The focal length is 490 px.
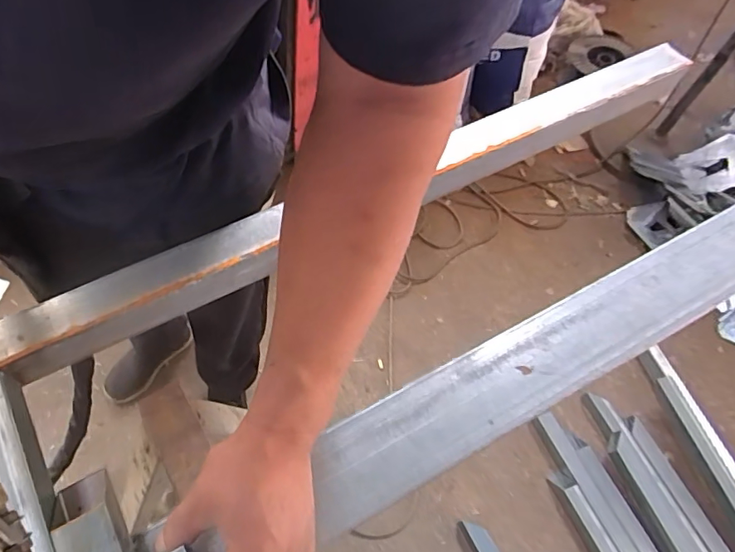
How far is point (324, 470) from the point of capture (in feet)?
1.280

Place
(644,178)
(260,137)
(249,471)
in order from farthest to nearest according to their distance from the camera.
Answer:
(644,178) → (260,137) → (249,471)

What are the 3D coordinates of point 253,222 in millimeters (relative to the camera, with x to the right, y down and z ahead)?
(-113, -50, 465)

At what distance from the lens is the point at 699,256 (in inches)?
22.46

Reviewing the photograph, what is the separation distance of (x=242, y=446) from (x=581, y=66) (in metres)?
1.912

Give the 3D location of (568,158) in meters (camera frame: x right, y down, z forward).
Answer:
(0.642, -0.374, 1.780)

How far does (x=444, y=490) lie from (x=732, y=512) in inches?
24.00

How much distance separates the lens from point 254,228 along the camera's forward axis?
462mm

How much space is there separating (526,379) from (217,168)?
0.342 meters

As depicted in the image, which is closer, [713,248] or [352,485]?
[352,485]

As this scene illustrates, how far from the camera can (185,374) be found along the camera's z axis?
116.9 centimetres

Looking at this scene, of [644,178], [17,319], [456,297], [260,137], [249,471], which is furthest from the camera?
[644,178]

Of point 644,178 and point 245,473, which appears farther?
point 644,178

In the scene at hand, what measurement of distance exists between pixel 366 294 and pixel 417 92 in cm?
12.2

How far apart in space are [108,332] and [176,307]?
62 millimetres

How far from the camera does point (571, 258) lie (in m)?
1.540

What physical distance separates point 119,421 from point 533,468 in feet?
3.276

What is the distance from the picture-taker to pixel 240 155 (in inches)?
17.64

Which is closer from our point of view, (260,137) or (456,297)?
(260,137)

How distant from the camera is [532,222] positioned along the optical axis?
161.5 cm

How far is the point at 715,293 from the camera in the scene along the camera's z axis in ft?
1.795

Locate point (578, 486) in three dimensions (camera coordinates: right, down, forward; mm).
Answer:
(468, 484, 1160)

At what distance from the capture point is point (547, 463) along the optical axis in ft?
3.923
